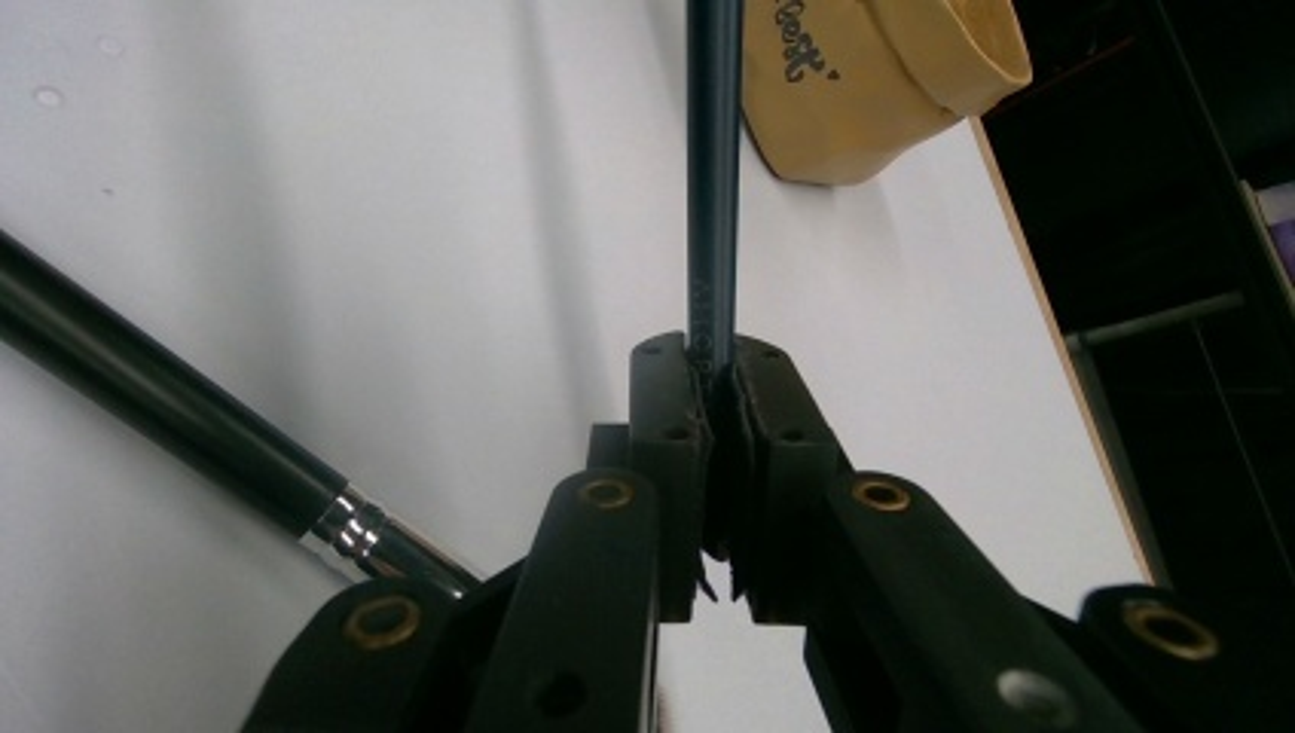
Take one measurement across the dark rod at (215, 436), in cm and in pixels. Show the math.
True span ≈ 1.1 cm
Edge pixels: (195, 465), (239, 403)
Span in the image = √((239 - 195)² + (465 - 403)²) = 76 px
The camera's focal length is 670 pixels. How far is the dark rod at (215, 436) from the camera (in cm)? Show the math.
Depth = focal length · true span / span in the image = 670 · 1.1 / 76 = 9.7 cm
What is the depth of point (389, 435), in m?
0.13
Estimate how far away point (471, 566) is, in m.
0.13
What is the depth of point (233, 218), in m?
0.12
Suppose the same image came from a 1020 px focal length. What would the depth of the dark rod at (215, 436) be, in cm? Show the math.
Depth = focal length · true span / span in the image = 1020 · 1.1 / 76 = 14.8 cm
